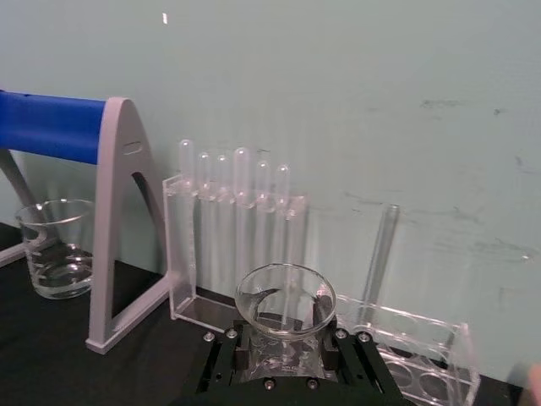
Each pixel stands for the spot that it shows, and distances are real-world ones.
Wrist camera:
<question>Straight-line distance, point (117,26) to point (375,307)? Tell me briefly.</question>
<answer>It's about 459 millimetres.</answer>
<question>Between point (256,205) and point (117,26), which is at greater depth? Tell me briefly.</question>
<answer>My answer is point (117,26).</answer>
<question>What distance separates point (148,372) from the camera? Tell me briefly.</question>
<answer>Looks like 347 millimetres.</answer>
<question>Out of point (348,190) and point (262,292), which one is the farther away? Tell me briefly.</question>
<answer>That would be point (348,190).</answer>
